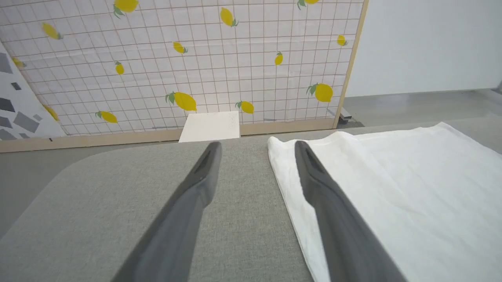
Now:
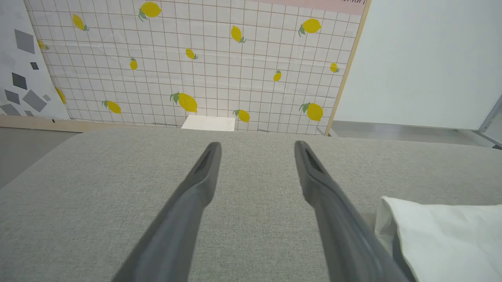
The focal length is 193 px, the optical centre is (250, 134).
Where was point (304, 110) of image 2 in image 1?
[312, 92]
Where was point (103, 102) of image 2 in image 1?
[97, 114]
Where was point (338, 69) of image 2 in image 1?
[346, 42]
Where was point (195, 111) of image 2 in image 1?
[195, 109]
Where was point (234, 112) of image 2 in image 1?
[237, 104]
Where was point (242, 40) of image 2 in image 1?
[234, 23]
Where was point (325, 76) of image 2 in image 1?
[332, 52]
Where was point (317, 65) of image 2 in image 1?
[322, 41]
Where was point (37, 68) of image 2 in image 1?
[19, 88]
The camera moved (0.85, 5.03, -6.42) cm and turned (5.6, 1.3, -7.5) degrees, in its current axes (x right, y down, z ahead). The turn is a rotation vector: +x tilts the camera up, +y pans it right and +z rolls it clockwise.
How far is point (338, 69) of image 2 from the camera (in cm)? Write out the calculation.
Same point in image 1: (346, 42)
Lens distortion: small
With the camera's turn undone = (346, 42) rotated by (-5.6, -1.3, 7.5) degrees = (347, 77)
Disparity in x = 347 - 338 = 9 px, too small to triangulate
Estimated depth ~ 82.5 cm
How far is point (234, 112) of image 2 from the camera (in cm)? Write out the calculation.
Same point in image 1: (237, 104)
Lens distortion: small
With the camera's turn undone = (237, 104) rotated by (-5.6, -1.3, 7.5) degrees = (236, 121)
Disparity in y = 121 - 112 = 9 px, too small to triangulate
Estimated depth ~ 92.5 cm
